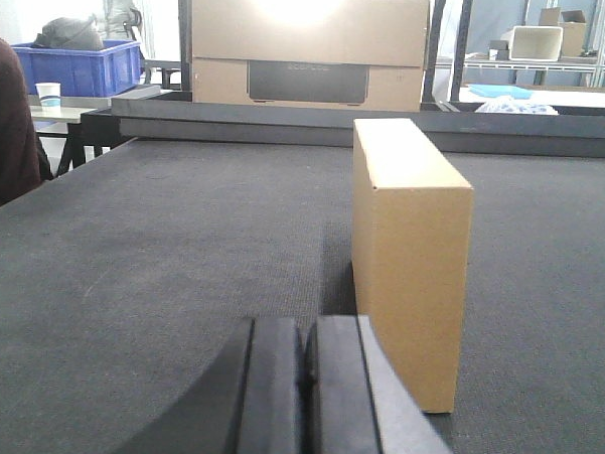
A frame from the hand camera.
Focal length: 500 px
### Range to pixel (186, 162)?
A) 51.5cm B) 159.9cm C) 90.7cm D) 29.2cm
C

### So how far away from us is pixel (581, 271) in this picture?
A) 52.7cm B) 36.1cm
A

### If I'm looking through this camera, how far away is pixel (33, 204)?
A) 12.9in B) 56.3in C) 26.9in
C

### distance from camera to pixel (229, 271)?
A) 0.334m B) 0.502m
B

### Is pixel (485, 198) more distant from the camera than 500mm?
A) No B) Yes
B

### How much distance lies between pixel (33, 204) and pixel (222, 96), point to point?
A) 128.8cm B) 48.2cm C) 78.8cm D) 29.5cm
B

